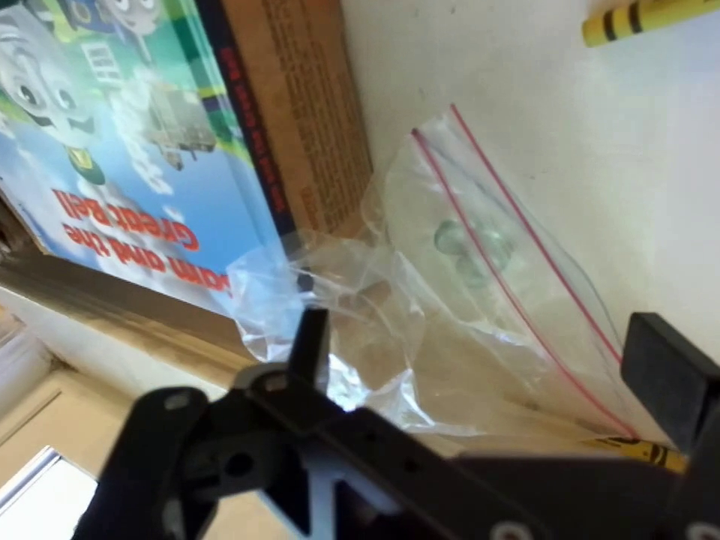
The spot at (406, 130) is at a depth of 21.7 cm.
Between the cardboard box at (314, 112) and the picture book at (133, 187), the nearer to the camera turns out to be the cardboard box.
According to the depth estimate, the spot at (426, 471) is 8.3 cm from the camera.
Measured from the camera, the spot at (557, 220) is 20.6 cm away.
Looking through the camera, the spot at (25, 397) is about 44.2 cm away.
